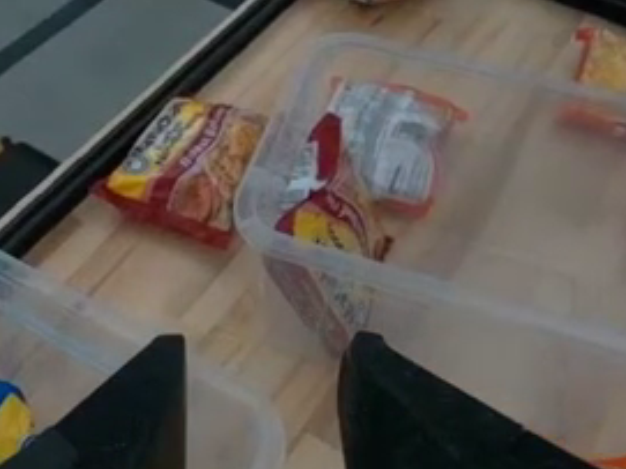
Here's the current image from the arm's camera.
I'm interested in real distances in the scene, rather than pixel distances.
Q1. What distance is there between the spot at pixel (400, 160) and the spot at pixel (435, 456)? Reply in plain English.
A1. Looks like 55 cm.

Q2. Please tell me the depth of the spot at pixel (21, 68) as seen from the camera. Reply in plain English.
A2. The camera is 198 cm from the spot at pixel (21, 68).

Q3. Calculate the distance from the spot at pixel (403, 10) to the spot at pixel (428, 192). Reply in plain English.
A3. My estimate is 27 cm.

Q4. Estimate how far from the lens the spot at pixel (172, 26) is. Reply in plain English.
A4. Somewhere near 214 cm.

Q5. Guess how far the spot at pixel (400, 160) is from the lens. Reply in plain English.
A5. It's about 61 cm away.

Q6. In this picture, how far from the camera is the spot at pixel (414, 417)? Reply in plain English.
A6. Around 8 cm.

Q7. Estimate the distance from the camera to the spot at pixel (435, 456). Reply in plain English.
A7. Roughly 7 cm from the viewpoint.

